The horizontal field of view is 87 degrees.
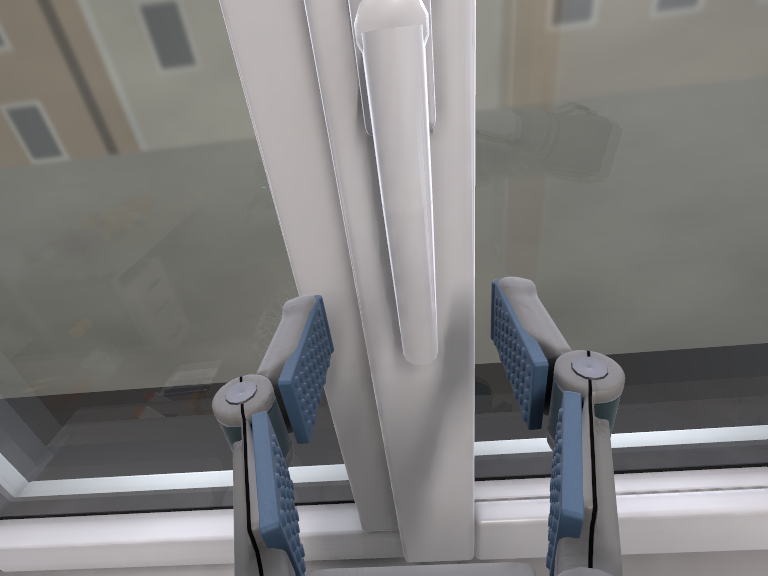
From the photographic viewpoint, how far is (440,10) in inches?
5.69

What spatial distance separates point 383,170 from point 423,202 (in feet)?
0.054

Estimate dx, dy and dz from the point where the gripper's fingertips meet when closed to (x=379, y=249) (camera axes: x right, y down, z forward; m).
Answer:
(-0.011, -0.034, 0.060)

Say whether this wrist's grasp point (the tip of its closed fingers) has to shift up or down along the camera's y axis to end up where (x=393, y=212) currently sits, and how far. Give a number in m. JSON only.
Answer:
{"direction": "up", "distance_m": 0.040}

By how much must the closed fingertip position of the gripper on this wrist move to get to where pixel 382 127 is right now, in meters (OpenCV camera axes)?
(-0.009, -0.063, -0.016)

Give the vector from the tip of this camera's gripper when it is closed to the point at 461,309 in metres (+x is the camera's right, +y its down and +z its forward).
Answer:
(0.032, -0.004, 0.078)

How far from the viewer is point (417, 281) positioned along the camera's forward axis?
0.481ft

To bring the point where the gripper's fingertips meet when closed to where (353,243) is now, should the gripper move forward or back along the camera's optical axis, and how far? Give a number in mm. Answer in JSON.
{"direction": "forward", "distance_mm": 59}

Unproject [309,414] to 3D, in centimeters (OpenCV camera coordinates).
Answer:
(-2.2, 3.7, 11.8)

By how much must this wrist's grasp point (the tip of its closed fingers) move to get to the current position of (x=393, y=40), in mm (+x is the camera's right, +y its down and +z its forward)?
(-6, -80, -29)

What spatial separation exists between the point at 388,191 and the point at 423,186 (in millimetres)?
11

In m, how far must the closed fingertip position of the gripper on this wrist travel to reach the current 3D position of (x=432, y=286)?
0.025

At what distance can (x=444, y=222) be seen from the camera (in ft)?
0.615

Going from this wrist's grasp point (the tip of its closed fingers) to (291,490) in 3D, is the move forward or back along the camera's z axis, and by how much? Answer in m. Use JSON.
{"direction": "back", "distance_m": 0.038}

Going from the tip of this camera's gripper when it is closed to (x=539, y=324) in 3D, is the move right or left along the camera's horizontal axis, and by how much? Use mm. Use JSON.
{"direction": "right", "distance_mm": 34}

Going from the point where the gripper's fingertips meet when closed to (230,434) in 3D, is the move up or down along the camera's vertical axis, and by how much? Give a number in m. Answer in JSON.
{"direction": "down", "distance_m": 0.020}

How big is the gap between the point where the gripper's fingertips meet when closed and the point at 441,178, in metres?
0.077

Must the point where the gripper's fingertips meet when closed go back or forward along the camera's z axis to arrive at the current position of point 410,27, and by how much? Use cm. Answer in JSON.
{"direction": "back", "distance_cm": 2.9}

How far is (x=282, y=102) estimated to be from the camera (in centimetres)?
18.2

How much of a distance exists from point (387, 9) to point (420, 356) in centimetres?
12.0
